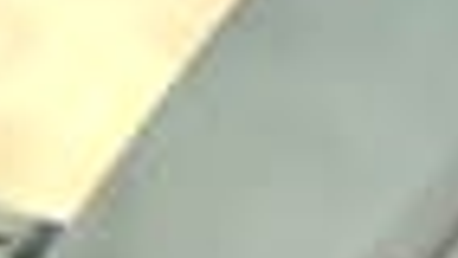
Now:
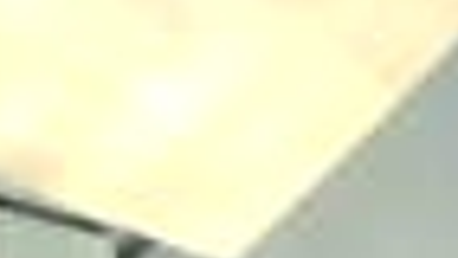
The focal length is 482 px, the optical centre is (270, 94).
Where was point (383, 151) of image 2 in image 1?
[243, 126]
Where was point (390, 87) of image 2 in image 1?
[177, 48]
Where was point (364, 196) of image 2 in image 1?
[230, 170]
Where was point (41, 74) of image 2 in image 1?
out of view
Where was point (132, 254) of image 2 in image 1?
out of view
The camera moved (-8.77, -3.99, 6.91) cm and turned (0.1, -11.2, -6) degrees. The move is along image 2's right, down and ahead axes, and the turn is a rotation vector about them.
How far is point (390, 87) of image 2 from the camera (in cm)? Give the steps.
Match in image 1: (177, 48)
Lens distortion: small
With the camera's turn undone = (177, 48) rotated by (-0.1, 11.2, 6) degrees = (277, 45)
Shift in x = 277 - 390 = -113 px
Pixels from centre = 277 - 270 = 7 px
Depth = (focal length * move right - pixels from centre * move ahead) / shift = (482 * (-8.77) - 7 * 6.91) / (-113) = (-4227.14 - 48.37) / (-113) = -4275.51 / (-113) = 37.8 cm
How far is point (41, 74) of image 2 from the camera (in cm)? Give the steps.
Match in image 1: out of view, so can't triangulate
Estimated depth: about 27.1 cm
